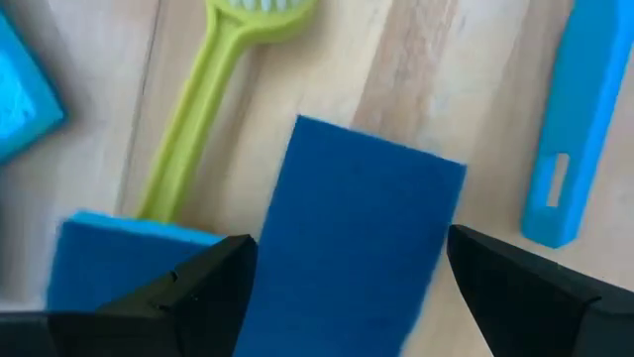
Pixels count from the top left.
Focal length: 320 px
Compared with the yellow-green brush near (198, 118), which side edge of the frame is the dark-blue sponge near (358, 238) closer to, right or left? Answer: Right.
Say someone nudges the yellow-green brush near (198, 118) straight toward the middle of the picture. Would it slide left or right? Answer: Right.
